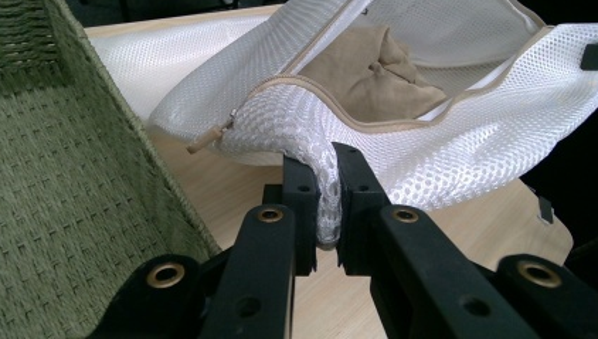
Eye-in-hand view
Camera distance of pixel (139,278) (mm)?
Roughly 58 millimeters.
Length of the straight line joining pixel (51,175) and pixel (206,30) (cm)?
Roughly 27.9 centimeters.
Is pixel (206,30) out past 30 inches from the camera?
No.
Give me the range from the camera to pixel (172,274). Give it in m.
Roughly 0.062 meters.
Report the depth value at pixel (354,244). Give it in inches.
Roughly 3.4 inches.
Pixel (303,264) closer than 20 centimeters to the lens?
Yes.
